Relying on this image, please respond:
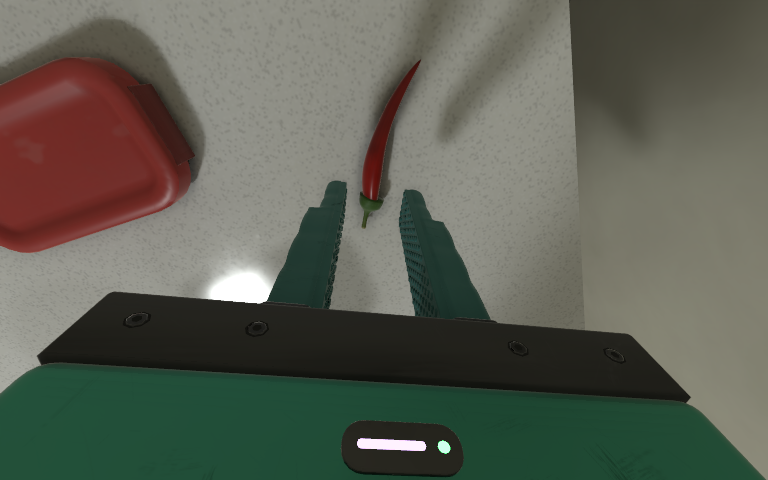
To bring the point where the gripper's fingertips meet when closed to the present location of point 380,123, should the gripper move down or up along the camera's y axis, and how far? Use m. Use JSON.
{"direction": "up", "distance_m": 0.055}

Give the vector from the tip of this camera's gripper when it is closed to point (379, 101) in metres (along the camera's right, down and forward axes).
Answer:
(0.003, -0.071, 0.017)

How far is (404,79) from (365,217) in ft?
0.32

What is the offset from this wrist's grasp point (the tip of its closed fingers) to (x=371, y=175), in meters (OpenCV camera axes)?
(-0.002, -0.022, 0.023)

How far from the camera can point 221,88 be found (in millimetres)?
216

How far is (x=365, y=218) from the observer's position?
0.829 feet

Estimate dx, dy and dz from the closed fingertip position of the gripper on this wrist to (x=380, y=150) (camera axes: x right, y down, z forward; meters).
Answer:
(0.004, -0.038, 0.017)

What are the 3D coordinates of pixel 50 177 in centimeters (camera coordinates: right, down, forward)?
(-22.5, -4.2, 22.2)

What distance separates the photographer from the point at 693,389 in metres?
0.60

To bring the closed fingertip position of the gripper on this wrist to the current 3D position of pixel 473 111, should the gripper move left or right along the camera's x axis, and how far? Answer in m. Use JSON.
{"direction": "right", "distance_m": 0.069}

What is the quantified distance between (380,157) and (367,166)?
0.037ft

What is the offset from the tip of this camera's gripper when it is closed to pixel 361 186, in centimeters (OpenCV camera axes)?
(-1.1, -1.8, 4.4)

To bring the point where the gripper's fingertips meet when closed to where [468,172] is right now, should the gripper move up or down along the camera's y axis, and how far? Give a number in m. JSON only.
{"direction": "up", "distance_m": 0.028}

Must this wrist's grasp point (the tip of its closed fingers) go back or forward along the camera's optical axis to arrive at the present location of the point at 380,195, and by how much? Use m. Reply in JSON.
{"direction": "forward", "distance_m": 0.048}

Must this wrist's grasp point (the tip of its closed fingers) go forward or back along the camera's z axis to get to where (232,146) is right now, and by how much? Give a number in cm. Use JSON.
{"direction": "forward", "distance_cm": 2.7}

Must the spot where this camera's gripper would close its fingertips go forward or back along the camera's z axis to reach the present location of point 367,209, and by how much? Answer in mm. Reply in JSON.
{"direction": "forward", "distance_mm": 38}

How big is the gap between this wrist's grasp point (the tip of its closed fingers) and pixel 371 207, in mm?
36

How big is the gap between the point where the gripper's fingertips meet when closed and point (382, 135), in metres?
0.05

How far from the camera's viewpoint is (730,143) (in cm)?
40.0
